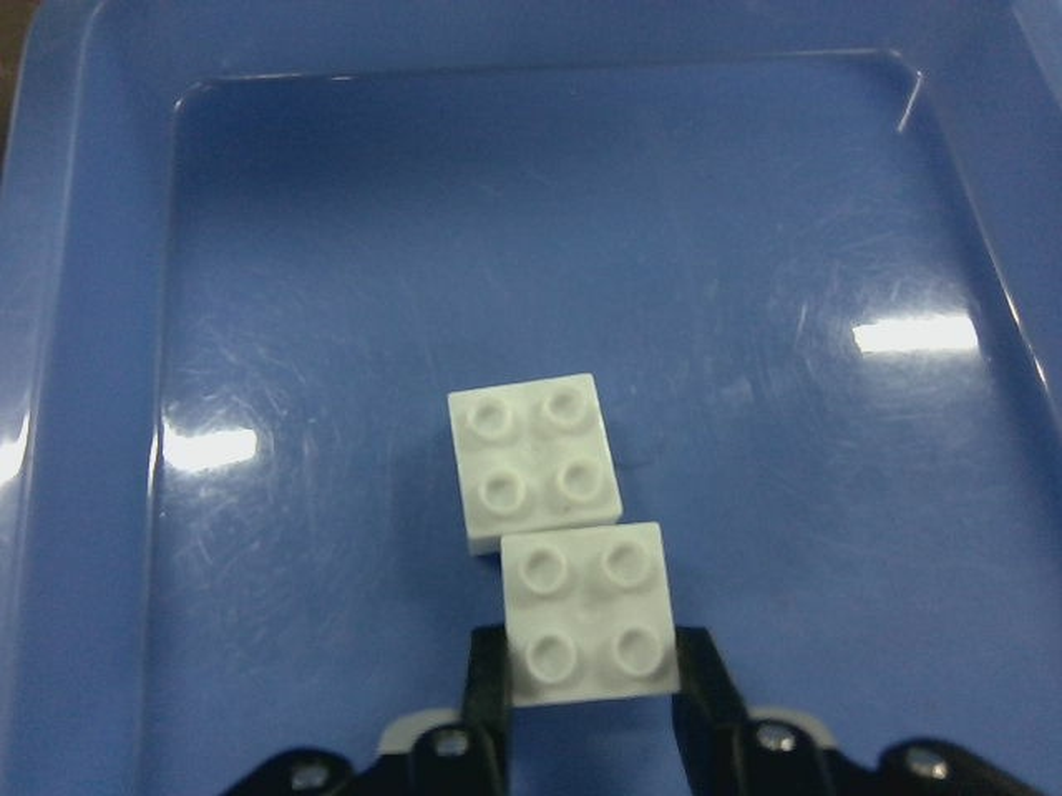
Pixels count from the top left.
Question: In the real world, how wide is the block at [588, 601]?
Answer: 3.1 cm

